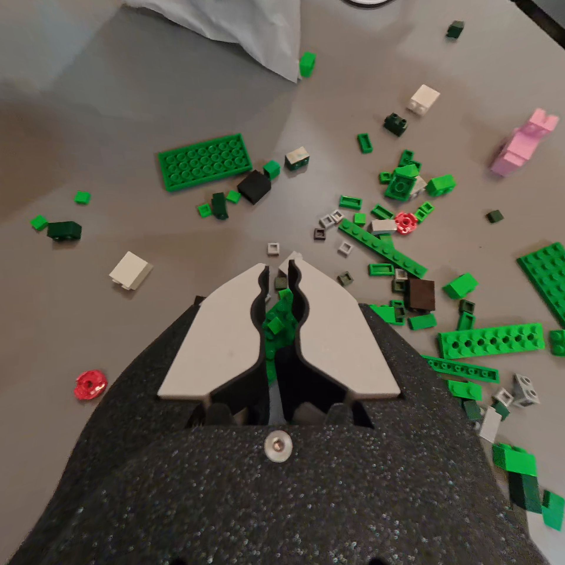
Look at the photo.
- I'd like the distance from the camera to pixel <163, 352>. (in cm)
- about 7.5 cm
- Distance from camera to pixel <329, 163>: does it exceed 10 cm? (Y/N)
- Y
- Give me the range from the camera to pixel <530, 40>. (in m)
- about 0.220 m
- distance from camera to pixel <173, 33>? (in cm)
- about 21.7 cm
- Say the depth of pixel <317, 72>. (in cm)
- about 20.8 cm
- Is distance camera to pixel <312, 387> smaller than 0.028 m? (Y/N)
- N
